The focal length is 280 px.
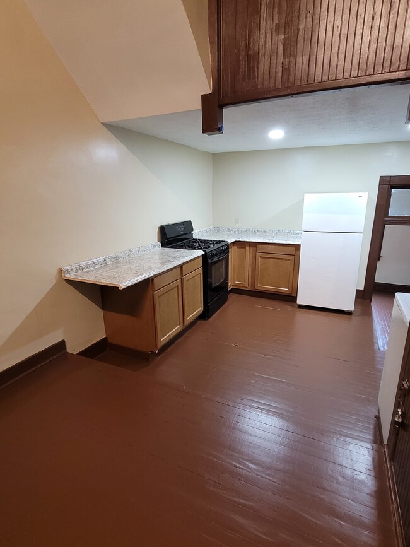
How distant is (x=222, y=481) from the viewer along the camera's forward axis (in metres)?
1.49

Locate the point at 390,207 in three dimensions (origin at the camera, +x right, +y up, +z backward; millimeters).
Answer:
(2739, 971, -4105)

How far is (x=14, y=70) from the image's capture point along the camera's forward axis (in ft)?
6.31

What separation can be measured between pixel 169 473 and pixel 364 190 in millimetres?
4246

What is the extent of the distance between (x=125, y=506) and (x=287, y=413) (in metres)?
1.21

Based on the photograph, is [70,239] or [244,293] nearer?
[70,239]

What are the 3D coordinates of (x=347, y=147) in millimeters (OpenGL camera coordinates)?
(2055, 1813, -4008)

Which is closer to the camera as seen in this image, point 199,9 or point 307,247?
point 199,9

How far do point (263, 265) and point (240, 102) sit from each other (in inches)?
100

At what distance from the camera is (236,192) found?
4.80 m

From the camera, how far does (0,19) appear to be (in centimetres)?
183

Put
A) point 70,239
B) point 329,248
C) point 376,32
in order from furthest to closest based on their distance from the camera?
point 329,248, point 70,239, point 376,32

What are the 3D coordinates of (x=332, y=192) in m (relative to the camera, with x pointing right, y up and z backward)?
(1.91, 1.21, -4.17)

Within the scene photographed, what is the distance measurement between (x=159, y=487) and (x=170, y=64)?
2692mm

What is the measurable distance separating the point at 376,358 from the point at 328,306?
1188mm

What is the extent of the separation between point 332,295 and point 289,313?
2.06 feet

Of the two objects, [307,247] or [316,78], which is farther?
[307,247]

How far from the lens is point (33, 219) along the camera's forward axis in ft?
7.00

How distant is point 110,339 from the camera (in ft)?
9.66

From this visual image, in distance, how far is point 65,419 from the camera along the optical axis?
1852 mm

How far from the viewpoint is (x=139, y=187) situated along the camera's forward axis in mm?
3217

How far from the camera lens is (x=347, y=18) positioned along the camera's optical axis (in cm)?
175

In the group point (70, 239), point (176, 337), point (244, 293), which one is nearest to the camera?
point (70, 239)
